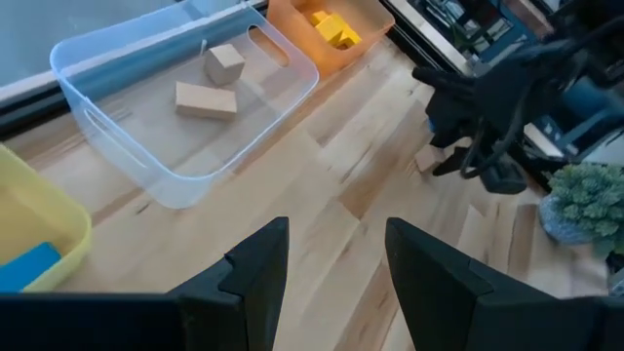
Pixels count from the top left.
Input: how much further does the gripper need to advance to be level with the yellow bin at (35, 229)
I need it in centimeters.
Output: 10.2 cm
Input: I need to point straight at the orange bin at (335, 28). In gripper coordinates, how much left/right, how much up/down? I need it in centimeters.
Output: 2.0 cm to the right, then 10.4 cm up
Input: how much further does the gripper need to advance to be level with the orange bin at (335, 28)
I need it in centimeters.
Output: 40.9 cm
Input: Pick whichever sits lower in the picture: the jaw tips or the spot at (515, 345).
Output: The spot at (515, 345)
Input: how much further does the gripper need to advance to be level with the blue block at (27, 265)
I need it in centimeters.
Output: 7.3 cm
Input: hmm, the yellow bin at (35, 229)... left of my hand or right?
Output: Left
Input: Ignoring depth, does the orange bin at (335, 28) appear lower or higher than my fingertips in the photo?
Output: Higher
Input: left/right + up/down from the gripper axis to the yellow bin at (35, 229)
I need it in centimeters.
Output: 21.1 cm to the left, then 5.6 cm down
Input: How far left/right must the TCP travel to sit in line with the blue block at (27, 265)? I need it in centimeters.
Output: 19.5 cm to the left
